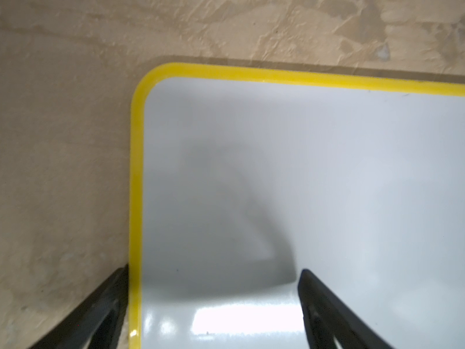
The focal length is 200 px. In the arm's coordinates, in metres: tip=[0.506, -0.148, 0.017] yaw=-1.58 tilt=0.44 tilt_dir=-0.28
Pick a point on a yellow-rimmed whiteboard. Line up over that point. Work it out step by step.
Yellow-rimmed whiteboard: at (339, 181)
Where the gripper would land: (216, 279)
Gap right in the image ≈ 0.058 m
Gap up in the image ≈ 0.046 m
Image right, in the arm's axes = (cos(yaw), sin(yaw)) = (cos(-1.58), sin(-1.58)) = (-0.009, -1.000)
Image up, in the arm's axes = (-sin(yaw), cos(yaw)) = (1.000, -0.009)
Move = gap right × image right + gap up × image up = 0.058 × (-0.009, -1.000) + 0.046 × (1.000, -0.009) = (0.045, -0.058) m
Goal = tip + move = (0.506, -0.148) + (0.045, -0.058) = (0.551, -0.206) m
Length of the move = √(0.045² + (-0.058)²) = 0.073 m
Lined up already (within 0.02 m)? 0.073 ≥ 0.02, so no
